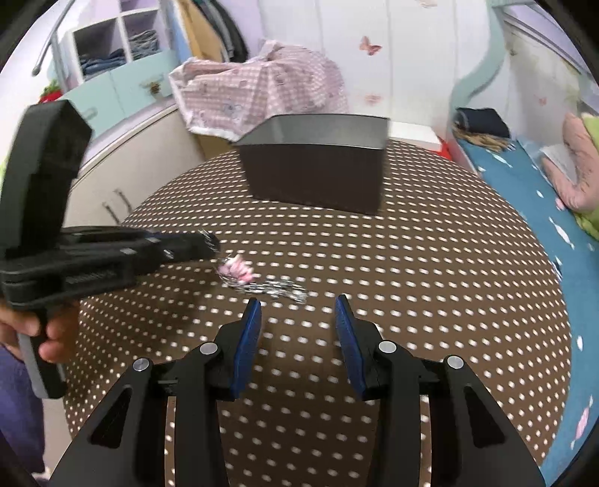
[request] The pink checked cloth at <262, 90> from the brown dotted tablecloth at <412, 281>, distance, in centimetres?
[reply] 76.3
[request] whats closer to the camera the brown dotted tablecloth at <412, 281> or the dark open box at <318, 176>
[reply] brown dotted tablecloth
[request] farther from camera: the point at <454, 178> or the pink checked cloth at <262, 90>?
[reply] pink checked cloth at <262, 90>
